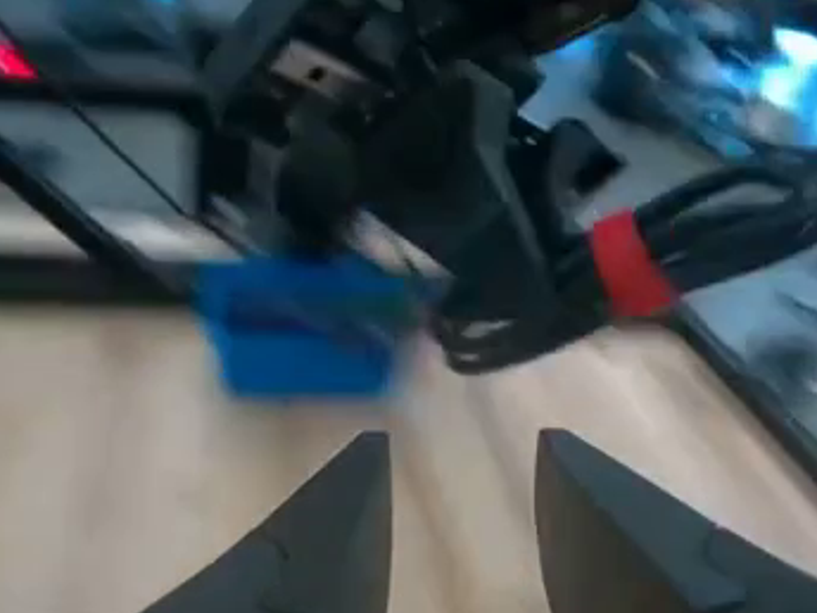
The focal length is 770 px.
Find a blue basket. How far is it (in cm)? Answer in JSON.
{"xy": [305, 321], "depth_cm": 56.9}
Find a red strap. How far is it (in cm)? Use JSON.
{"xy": [637, 288], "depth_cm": 21.1}
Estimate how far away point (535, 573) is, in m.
0.467
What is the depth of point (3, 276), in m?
0.637
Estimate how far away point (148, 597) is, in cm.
41.0
